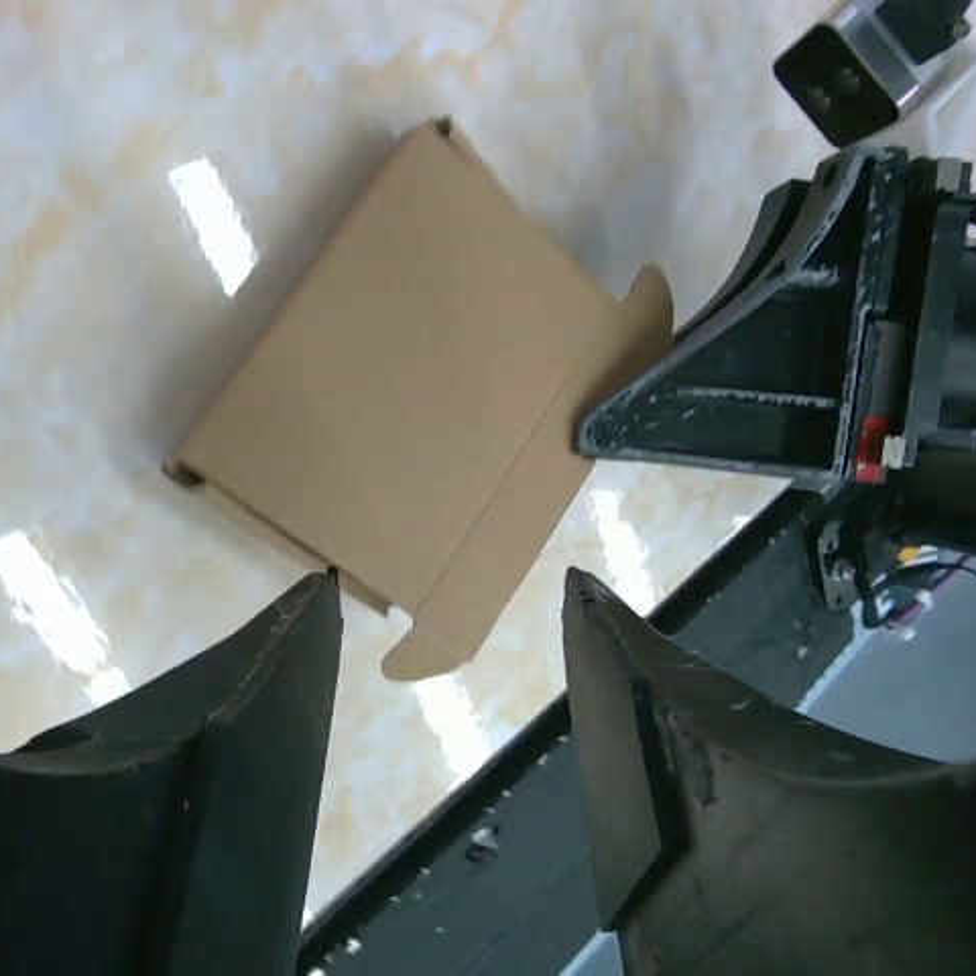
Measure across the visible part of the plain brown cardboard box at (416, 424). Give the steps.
Actual size ≈ 12.2 cm
Endpoints: (319, 561), (549, 240)
Size in pixels = √((549 - 319)² + (561 - 240)²) = 395 px
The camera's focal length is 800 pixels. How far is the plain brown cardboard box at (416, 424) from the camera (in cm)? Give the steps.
Depth = focal length · actual size / size in pixels = 800 · 12.2 / 395 = 24.7 cm
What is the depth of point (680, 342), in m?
0.251
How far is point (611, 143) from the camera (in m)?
0.310
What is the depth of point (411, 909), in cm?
32.5
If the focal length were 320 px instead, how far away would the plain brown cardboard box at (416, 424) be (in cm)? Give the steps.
Depth = focal length · actual size / size in pixels = 320 · 12.2 / 395 = 9.9 cm
